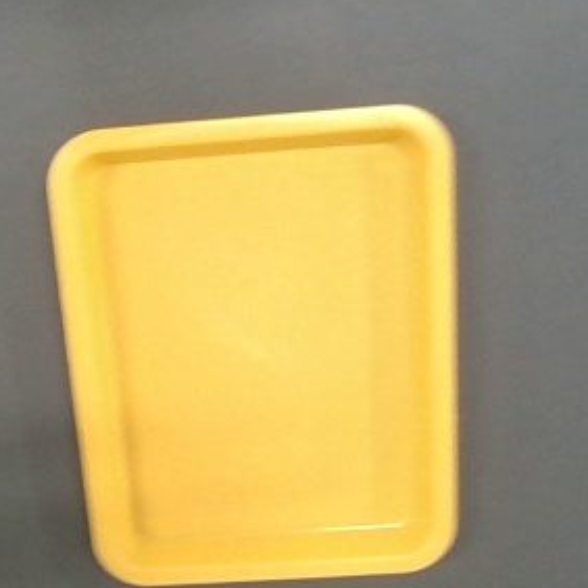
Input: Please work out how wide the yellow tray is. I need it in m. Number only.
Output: 0.265
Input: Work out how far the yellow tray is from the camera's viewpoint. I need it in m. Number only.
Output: 0.573
